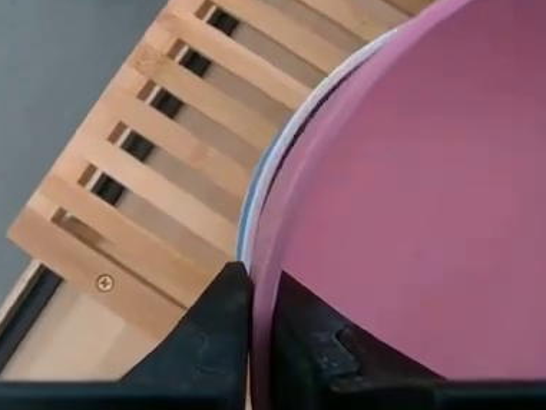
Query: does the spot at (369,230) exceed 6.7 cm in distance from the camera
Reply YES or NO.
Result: YES
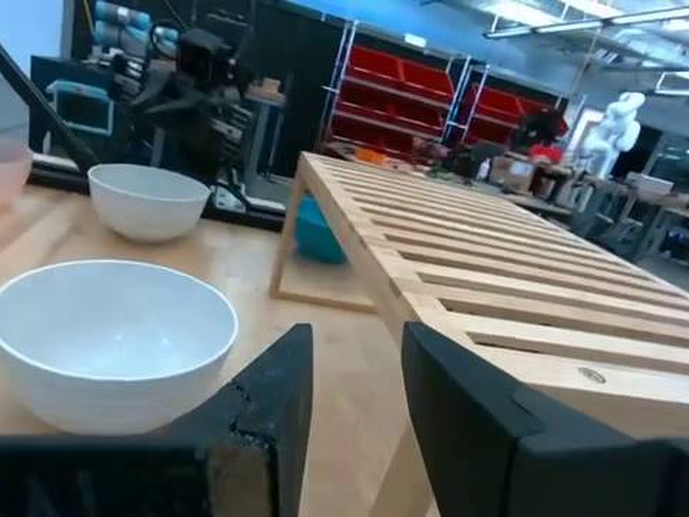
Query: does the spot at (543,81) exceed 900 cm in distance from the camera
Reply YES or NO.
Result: NO
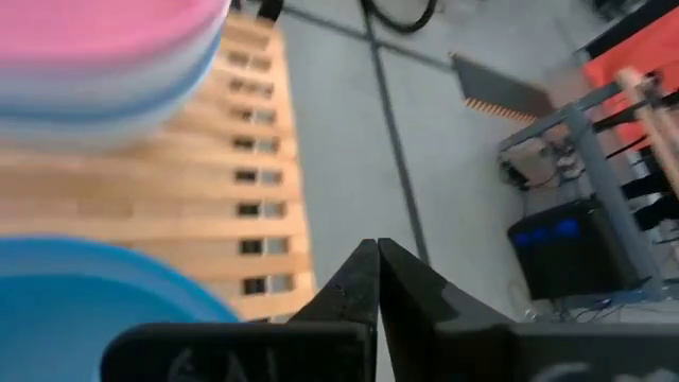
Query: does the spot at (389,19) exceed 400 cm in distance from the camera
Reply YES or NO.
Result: NO
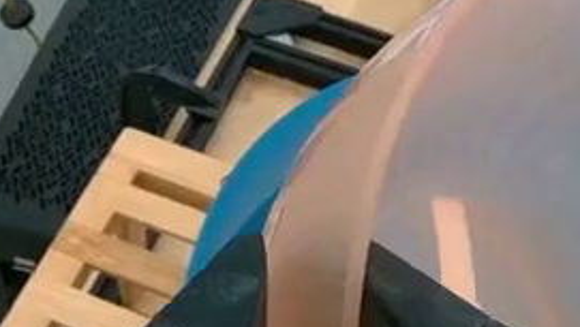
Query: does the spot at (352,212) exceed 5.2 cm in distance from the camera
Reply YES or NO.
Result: YES
